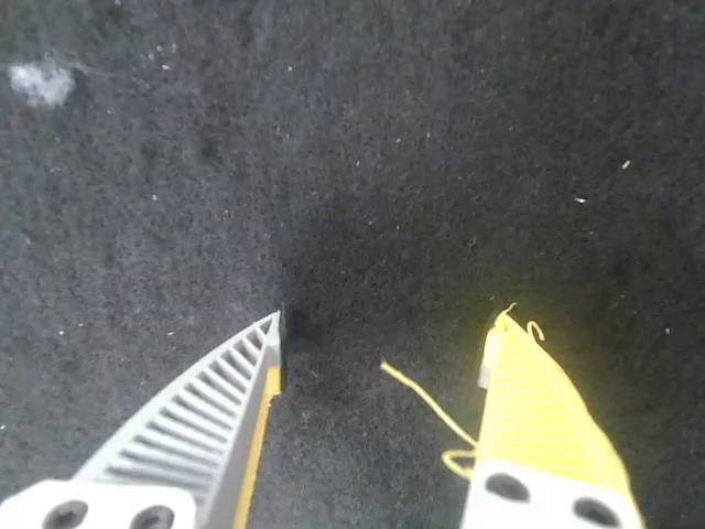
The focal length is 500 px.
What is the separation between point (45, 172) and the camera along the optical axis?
12.2 cm

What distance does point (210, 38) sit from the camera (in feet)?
0.369

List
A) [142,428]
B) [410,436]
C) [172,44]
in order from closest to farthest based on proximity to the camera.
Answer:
[142,428]
[172,44]
[410,436]

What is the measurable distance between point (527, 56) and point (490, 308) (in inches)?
2.32

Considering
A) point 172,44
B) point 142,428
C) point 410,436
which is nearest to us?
point 142,428

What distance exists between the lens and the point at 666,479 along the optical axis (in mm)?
136

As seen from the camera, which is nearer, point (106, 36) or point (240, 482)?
point (240, 482)

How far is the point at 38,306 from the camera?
13.0cm

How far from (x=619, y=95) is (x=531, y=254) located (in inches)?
1.57

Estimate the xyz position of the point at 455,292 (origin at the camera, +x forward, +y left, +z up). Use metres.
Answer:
(0.125, -0.029, -0.008)

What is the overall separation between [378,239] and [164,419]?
0.062 meters

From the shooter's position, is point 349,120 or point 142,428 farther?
point 349,120

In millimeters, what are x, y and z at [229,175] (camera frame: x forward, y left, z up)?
(120, 26, 20)

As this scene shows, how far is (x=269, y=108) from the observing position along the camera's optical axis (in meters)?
0.116

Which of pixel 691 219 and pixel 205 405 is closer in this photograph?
pixel 205 405

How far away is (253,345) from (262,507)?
0.192ft

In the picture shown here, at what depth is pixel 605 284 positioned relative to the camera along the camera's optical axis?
0.123 m

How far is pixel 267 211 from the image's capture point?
122mm

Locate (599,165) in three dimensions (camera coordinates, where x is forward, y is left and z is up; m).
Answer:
(0.116, -0.060, 0.021)

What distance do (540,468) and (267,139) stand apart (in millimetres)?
87

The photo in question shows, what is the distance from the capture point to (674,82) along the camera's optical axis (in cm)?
11.0

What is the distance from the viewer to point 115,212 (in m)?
0.123

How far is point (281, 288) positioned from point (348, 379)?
0.031 metres
